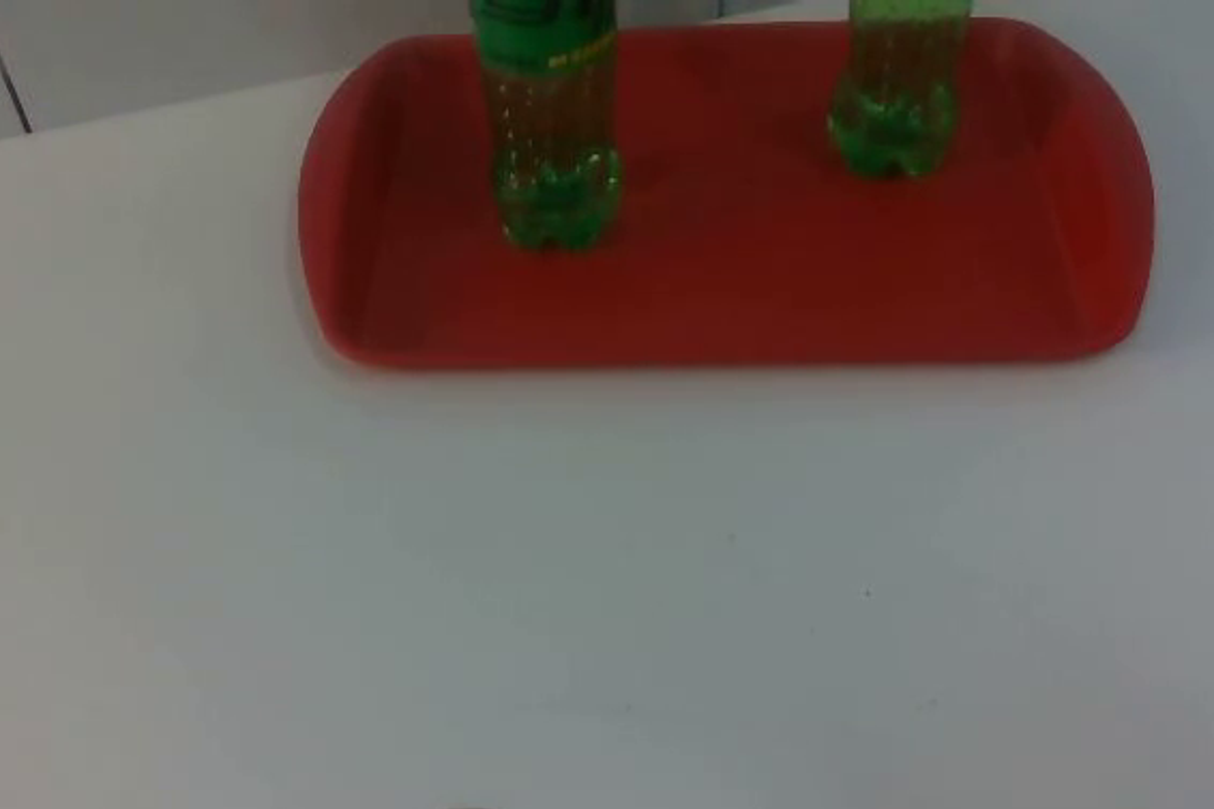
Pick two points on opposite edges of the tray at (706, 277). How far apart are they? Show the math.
Physical span ≈ 38.1 cm
Opposite edges: (298, 200), (1152, 189)
Span in the image = sqrt((1152 - 298)^2 + (200 - 189)^2) = 854 px
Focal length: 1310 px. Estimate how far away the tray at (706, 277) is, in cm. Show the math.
Distance = focal length * physical span / span in the image = 1310 * 38.1 / 854 = 58.4 cm
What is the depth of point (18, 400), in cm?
57.9
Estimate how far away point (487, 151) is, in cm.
66.9
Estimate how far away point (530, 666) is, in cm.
47.3
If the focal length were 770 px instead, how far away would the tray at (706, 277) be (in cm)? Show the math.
Distance = focal length * physical span / span in the image = 770 * 38.1 / 854 = 34.4 cm
